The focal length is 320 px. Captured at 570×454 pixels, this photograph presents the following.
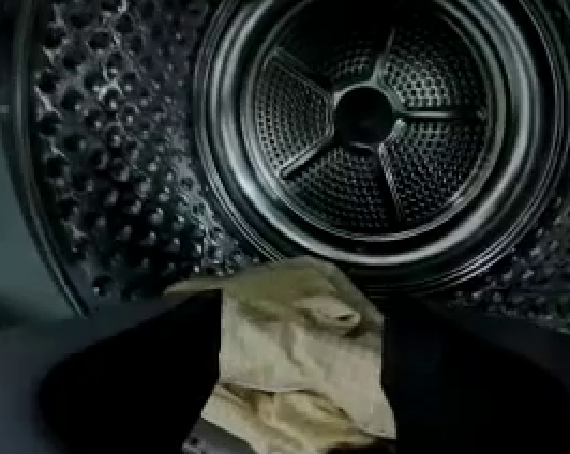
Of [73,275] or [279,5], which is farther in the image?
[279,5]

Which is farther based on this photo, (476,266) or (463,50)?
(476,266)

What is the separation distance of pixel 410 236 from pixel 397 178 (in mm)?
91

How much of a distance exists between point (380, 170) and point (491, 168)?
16.1 centimetres

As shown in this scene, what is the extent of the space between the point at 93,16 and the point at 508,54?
50.9 cm

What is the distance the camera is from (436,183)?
442mm

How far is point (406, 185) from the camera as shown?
1.511ft

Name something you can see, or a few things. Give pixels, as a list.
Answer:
- cloth [292,362]

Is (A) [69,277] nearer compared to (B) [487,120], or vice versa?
(A) [69,277]

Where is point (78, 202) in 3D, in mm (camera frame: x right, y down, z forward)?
(-227, -18, 329)

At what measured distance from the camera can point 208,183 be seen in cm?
54.0

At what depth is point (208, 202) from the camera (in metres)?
0.538

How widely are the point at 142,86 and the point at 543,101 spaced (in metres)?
0.526

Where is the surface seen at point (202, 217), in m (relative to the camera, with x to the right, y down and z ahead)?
(-0.130, -0.013, 0.512)

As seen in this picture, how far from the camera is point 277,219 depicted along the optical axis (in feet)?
1.785

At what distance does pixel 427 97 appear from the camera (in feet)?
1.317

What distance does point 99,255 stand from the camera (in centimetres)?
34.6

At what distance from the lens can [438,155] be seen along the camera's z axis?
0.426 meters
